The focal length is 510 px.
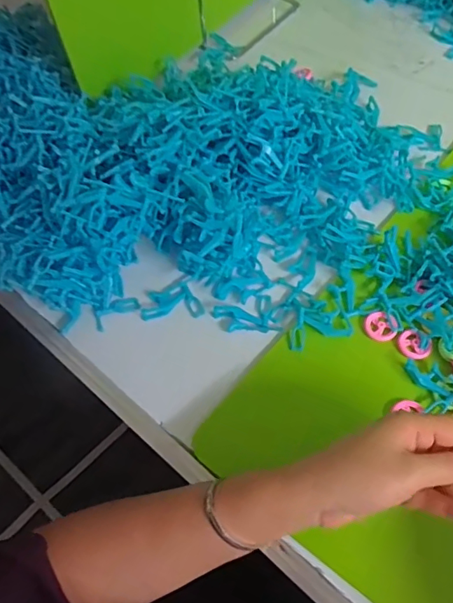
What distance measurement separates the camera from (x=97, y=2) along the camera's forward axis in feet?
1.787

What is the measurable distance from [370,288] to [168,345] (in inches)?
7.59

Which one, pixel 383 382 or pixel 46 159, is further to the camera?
pixel 46 159

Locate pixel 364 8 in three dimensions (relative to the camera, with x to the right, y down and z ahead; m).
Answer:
(0.178, -0.363, 0.697)

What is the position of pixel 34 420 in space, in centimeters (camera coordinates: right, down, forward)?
(-36.8, 23.6, 100.3)

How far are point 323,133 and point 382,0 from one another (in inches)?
11.24

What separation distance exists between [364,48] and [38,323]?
0.503 m

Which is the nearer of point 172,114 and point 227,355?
point 227,355

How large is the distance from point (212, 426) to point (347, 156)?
0.303 meters

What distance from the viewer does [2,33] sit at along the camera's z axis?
62.9cm

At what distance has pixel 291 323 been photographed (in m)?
0.462

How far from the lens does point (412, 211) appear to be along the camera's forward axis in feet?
1.682

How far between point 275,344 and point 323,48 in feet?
1.340

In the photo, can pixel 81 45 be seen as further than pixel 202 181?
Yes

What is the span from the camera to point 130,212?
0.496 meters

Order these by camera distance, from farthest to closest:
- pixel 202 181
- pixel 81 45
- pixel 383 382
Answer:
1. pixel 81 45
2. pixel 202 181
3. pixel 383 382

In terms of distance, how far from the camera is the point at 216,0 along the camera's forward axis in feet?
2.125

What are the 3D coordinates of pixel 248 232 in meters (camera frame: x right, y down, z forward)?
(0.022, -0.060, 0.483)

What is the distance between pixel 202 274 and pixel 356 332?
0.496ft

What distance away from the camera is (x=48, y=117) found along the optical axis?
19.51 inches

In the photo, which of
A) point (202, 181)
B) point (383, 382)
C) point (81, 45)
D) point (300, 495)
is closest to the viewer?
point (300, 495)

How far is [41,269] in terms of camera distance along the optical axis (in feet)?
1.509

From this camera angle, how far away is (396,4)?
68.9cm
